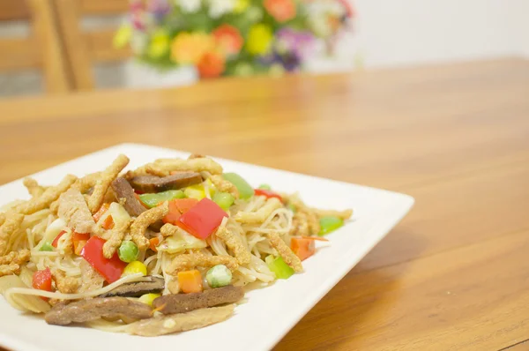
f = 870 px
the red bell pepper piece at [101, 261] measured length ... 0.02 m
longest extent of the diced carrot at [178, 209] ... 0.02 m
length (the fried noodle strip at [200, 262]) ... 0.03 m
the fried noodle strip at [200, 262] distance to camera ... 0.38 m
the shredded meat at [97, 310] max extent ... 0.04 m
